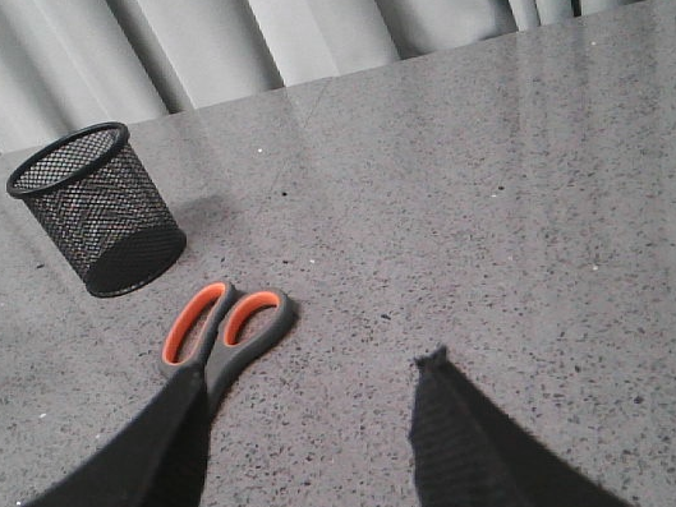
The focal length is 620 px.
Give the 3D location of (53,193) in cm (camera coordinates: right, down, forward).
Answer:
(-18.0, -3.8, 39.1)

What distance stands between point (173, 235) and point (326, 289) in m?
0.15

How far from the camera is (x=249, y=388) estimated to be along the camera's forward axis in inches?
12.92

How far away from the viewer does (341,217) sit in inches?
16.92

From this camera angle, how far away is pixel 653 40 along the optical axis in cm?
47.9

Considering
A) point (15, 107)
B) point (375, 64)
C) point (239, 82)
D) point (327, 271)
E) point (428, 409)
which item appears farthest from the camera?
point (15, 107)

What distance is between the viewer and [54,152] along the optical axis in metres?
0.45

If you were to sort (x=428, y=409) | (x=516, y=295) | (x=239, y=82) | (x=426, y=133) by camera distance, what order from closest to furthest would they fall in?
(x=428, y=409) < (x=516, y=295) < (x=426, y=133) < (x=239, y=82)

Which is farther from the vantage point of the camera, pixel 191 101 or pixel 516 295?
pixel 191 101

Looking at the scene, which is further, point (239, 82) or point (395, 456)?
point (239, 82)

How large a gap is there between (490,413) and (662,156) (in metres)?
0.33

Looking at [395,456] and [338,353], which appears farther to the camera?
[338,353]

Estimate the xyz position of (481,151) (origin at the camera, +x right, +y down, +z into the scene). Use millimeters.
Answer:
(99, -71, 436)

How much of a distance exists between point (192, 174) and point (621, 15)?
0.39 m

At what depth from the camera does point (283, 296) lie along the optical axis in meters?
0.36

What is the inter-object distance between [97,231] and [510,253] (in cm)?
26.7

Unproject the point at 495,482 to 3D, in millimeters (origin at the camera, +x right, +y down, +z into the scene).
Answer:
(18, 27, 75)

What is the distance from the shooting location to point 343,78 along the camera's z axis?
2.065ft

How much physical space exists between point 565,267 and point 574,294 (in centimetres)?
2.0

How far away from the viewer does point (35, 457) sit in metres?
0.34

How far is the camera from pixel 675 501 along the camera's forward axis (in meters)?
0.22

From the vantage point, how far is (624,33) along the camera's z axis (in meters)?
0.50

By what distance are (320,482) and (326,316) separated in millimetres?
104
